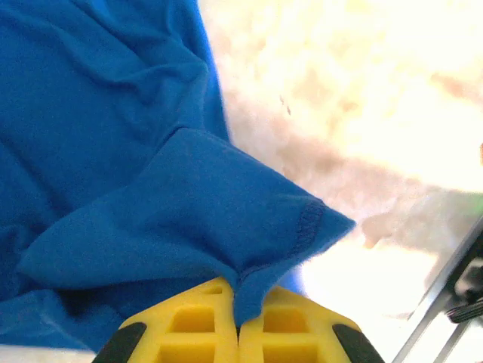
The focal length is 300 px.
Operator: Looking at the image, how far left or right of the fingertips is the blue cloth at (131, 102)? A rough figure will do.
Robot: Probably 0.10 meters to the left.
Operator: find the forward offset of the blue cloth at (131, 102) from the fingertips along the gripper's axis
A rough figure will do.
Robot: Approximately 0.21 meters.
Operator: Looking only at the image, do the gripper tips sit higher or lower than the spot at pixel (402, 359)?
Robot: The gripper tips are higher in the image.
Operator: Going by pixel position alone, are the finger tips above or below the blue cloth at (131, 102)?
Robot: In the 2D image, the finger tips are below the blue cloth at (131, 102).
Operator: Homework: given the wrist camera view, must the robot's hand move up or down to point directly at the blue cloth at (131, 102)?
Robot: Looks like up.
